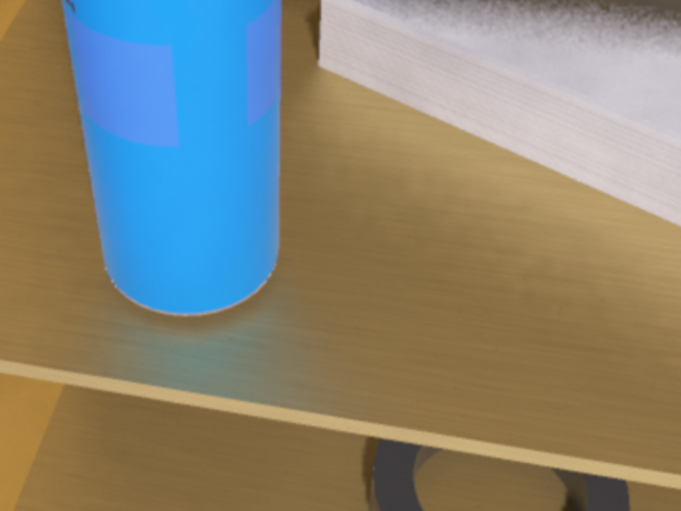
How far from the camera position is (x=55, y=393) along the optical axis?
0.535 metres

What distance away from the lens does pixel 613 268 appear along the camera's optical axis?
1.117 feet

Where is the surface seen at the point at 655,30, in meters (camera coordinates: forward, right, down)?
(0.420, 0.116, -0.083)

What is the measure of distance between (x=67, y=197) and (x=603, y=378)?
0.570 ft

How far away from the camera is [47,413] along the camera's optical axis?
526mm

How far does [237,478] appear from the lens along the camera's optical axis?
0.515 metres

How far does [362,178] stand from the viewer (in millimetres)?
363

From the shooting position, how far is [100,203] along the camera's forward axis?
0.974ft

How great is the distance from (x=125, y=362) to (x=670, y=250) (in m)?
0.169

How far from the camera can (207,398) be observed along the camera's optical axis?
0.301 m

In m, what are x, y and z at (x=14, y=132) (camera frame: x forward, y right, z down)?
(0.371, -0.112, -0.043)

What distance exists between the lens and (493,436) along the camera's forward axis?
29.6 cm

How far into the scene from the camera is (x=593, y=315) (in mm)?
327

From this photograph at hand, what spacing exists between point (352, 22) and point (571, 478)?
24.8 cm

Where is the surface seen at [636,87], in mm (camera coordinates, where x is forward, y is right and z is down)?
(397, 103, -59)
